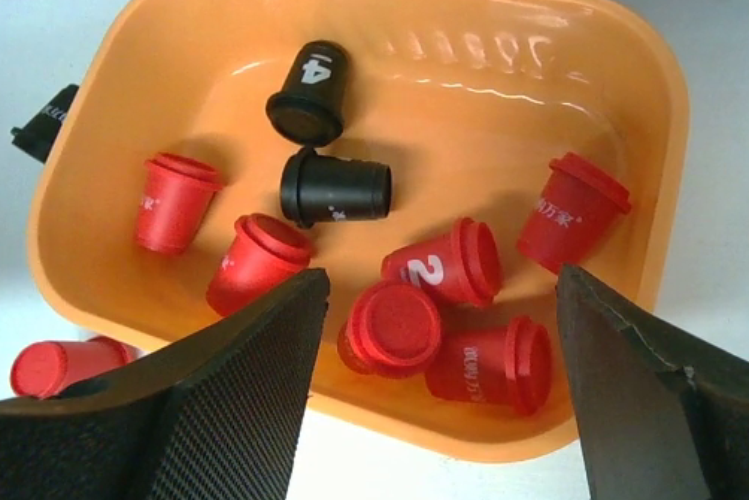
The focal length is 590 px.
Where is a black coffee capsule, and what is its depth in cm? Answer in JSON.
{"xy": [326, 188], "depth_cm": 25.2}
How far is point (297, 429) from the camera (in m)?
0.124
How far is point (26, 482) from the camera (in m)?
0.050
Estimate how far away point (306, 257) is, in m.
0.260
